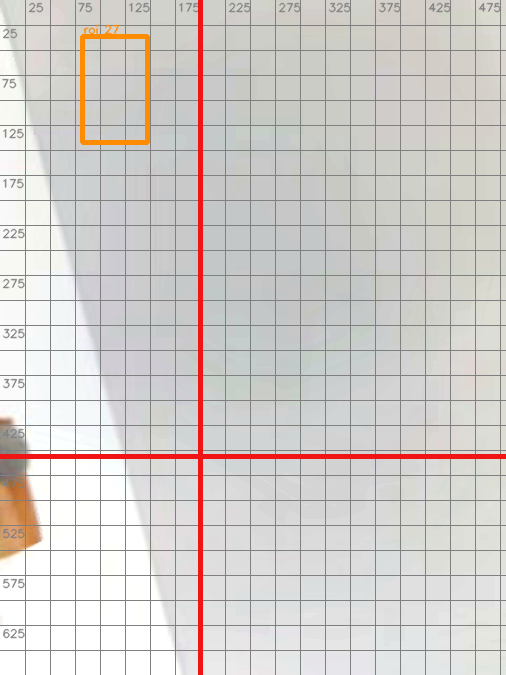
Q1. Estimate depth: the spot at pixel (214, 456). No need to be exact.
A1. 489 millimeters

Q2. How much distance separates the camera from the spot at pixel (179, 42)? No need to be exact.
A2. 492 millimeters

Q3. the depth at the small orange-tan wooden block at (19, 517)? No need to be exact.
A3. 326 millimeters

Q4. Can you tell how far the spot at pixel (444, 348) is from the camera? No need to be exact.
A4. 446 millimeters

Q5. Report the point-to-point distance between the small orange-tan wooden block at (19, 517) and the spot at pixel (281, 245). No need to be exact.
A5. 260 millimeters

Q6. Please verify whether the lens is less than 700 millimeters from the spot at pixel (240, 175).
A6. yes

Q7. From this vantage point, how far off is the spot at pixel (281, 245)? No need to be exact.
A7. 474 millimeters

